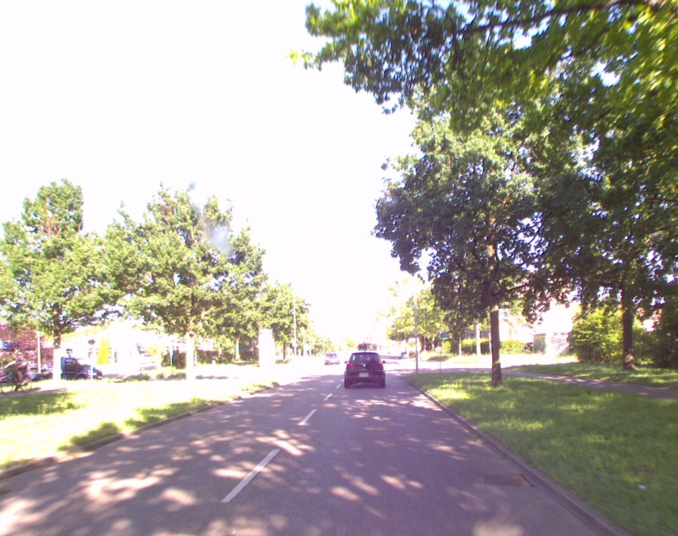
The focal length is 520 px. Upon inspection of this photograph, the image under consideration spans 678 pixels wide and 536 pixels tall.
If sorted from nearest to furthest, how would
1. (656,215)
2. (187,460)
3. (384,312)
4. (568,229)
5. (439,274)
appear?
(187,460), (656,215), (568,229), (439,274), (384,312)

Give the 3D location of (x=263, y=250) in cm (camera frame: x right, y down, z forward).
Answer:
(-386, -80, 2785)

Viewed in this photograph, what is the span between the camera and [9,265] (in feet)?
104

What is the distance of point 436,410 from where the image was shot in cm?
1344

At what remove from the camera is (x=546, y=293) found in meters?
20.9

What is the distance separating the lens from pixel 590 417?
29.3ft

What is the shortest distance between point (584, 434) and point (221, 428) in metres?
7.35

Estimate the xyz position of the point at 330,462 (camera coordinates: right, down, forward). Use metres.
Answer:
(-0.12, 2.74, 7.16)

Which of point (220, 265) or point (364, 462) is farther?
point (220, 265)

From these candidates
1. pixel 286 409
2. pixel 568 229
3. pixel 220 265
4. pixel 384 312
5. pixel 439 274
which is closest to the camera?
pixel 286 409

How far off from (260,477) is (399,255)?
11.3 metres

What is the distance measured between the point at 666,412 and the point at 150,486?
348 inches

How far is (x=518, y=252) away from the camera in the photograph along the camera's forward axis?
1843 centimetres

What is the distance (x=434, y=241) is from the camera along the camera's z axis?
15918 mm

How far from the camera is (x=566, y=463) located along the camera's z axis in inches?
226

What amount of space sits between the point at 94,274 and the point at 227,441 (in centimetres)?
2558

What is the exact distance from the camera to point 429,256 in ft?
61.8

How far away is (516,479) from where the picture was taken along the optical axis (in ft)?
20.0

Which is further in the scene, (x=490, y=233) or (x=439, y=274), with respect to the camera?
(x=439, y=274)

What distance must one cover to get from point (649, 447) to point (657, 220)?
7969mm

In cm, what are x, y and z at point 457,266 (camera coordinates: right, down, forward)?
(429, -3, 1882)

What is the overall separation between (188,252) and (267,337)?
3007cm
